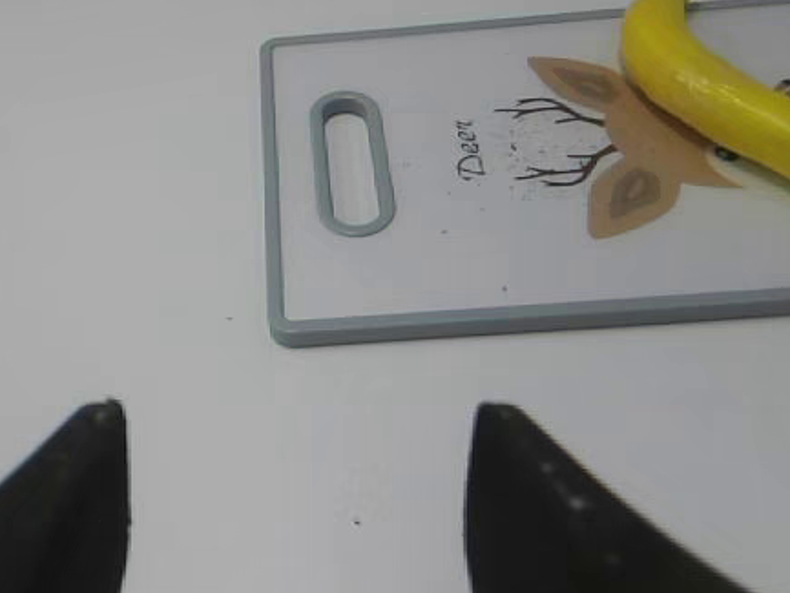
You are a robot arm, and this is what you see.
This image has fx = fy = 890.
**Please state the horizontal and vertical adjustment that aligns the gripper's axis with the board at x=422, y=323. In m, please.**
Right: 0.061 m / down: 0.111 m.

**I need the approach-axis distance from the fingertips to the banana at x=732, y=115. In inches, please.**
13.3 in.

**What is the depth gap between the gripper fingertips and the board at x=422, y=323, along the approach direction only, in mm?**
271 mm.

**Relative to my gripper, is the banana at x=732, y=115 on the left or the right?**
Right.

